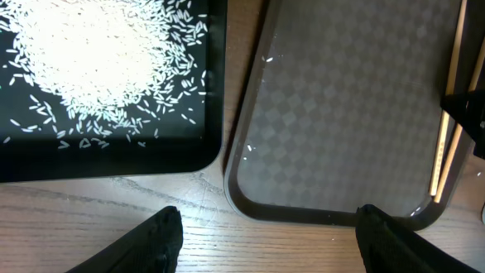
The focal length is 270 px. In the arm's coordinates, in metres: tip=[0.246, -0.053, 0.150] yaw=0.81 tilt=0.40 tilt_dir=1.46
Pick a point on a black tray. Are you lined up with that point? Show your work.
Black tray: at (284, 189)
Spot straight below the gripper: (210, 128)
Error right in the image ~ 0.077 m
Error up in the image ~ -0.075 m
Image right, in the arm's axes = (cos(yaw), sin(yaw)) = (cos(0.81), sin(0.81)) = (0.689, 0.724)
Image up, in the arm's axes = (-sin(yaw), cos(yaw)) = (-0.724, 0.689)
Move = error right * image right + error up * image up = 0.077 * (0.689, 0.724) + (-0.075) * (-0.724, 0.689) = (0.107, 0.004) m
New position = tip + move = (0.246, -0.053) + (0.107, 0.004) = (0.353, -0.049) m
Length of the move = sqrt(0.107**2 + 0.004**2) = 0.107 m
Lined up (within 0.02 m)? 0.107 >= 0.02, so no
